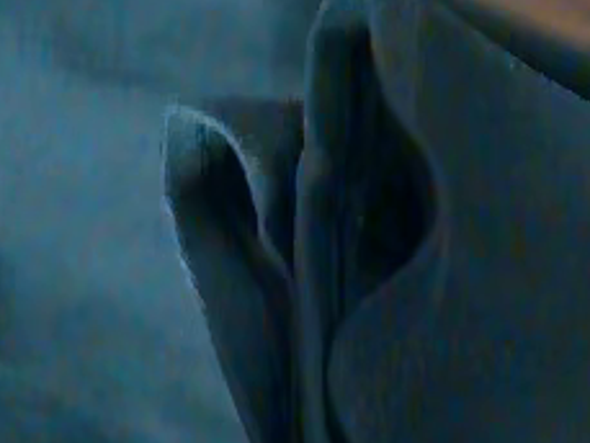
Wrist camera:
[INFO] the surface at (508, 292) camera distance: 19.7 cm.
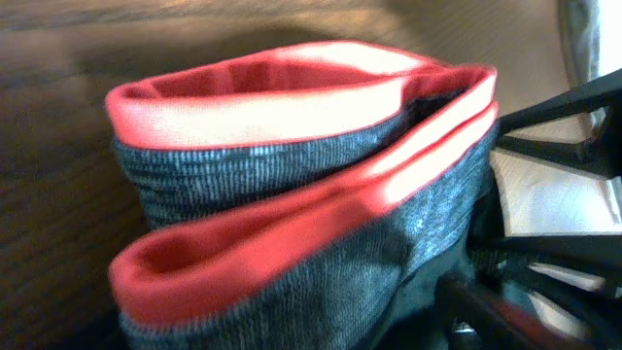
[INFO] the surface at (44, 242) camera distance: 7.7 cm.
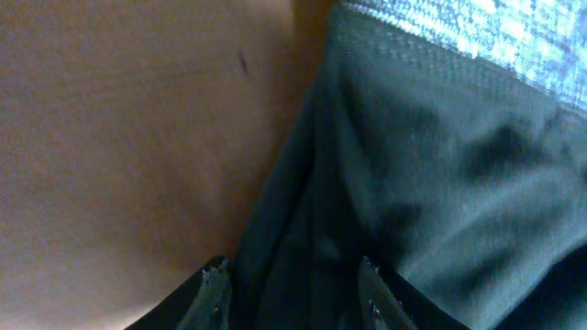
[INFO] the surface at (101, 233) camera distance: 8.2 cm.
